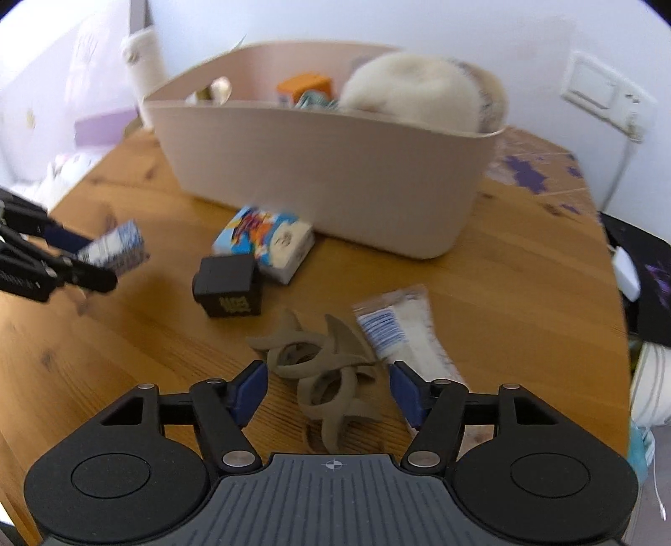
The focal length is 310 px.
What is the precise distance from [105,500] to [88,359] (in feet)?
0.733

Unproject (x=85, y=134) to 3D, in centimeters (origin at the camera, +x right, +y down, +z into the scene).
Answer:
(-67.9, -44.5, 57.7)

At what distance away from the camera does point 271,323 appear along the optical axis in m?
0.211

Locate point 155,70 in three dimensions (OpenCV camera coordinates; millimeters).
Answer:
(-266, -340, 326)

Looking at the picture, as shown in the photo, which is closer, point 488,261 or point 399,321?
point 399,321

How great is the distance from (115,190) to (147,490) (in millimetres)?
411

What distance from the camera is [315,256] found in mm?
241

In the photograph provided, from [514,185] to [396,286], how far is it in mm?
208

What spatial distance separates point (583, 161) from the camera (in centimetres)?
36.1

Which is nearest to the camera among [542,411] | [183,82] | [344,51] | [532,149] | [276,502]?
[276,502]

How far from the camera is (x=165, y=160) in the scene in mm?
343

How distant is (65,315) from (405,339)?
299 mm

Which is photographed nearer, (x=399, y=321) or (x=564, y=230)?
(x=399, y=321)

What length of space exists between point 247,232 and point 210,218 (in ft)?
0.228

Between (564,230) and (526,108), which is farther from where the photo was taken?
(526,108)

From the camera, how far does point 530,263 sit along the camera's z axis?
235 millimetres

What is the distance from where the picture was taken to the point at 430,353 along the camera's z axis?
0.574 ft

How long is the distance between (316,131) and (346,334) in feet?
0.381

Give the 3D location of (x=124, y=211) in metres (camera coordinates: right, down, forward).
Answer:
(-0.236, -0.096, 0.292)

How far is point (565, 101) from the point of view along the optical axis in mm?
307

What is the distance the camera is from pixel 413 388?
100 mm

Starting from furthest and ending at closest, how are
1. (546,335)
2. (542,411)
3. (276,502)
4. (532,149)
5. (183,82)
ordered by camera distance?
1. (532,149)
2. (183,82)
3. (546,335)
4. (542,411)
5. (276,502)

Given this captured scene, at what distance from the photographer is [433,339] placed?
18.0cm
